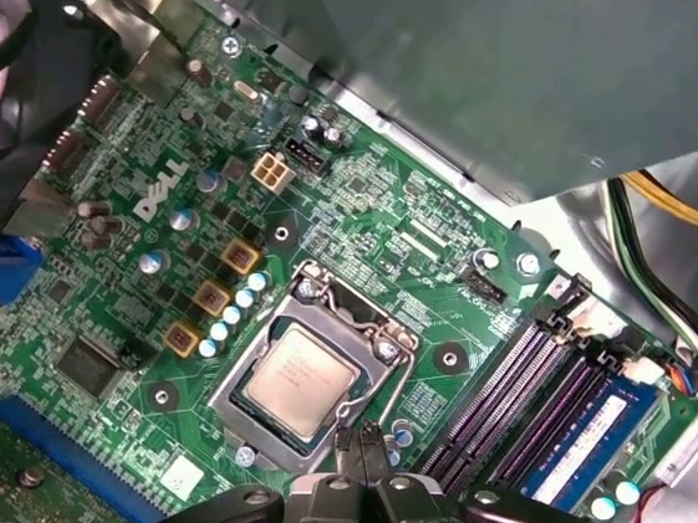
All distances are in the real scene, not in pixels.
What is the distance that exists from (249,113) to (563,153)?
4.36 inches

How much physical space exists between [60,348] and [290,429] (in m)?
0.092

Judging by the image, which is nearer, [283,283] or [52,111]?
[52,111]

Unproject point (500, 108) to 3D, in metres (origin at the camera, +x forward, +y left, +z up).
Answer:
(0.118, -0.036, 0.037)

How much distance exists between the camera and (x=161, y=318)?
0.180 metres

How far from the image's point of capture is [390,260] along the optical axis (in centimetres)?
17.8

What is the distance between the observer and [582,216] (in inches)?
7.27

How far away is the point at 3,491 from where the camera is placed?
0.146 m

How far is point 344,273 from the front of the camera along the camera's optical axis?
17.8 centimetres

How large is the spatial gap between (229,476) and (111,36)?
149 millimetres

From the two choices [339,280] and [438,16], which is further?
[339,280]

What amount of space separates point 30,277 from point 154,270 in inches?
2.08

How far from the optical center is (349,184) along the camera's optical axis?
17.8cm

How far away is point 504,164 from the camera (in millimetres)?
150

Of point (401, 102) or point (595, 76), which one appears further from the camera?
point (401, 102)

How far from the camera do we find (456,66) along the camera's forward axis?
11.3 cm

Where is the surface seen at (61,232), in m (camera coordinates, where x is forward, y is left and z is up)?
(0.177, 0.106, 0.011)
